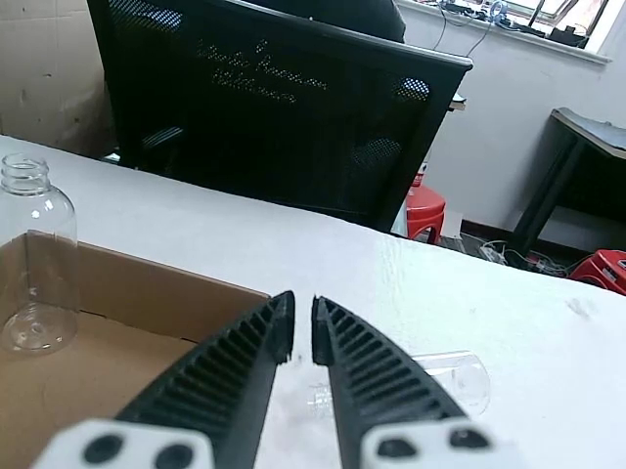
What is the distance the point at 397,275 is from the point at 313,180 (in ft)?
0.754

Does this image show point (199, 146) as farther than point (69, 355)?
Yes

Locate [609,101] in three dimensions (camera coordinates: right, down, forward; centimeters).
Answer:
(107.0, -45.3, 156.8)

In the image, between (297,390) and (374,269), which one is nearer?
(297,390)

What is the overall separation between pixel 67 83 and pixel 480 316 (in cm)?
102.6

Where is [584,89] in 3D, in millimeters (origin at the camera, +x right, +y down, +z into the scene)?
(975, -492, 1563)

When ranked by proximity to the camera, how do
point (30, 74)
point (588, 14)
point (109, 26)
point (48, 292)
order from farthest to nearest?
1. point (588, 14)
2. point (30, 74)
3. point (109, 26)
4. point (48, 292)

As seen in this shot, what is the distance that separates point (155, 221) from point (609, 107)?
5.721 feet

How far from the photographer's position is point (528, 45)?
4.995 feet

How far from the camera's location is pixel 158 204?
44.0cm

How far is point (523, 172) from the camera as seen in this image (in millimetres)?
1748

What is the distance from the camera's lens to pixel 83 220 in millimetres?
393

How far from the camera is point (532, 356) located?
0.342m

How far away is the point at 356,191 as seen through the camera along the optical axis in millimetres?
599

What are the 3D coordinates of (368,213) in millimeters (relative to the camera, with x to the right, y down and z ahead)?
(85, -22, 613)

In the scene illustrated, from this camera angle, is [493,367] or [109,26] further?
[109,26]

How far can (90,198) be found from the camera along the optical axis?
42.5 centimetres

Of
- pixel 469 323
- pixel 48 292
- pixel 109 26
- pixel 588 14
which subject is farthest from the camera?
pixel 588 14

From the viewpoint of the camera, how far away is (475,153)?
1.740m

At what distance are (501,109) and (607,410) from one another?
1542 millimetres

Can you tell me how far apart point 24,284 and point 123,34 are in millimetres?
395

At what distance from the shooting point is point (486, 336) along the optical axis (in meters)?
0.352

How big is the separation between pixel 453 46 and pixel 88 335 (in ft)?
5.255
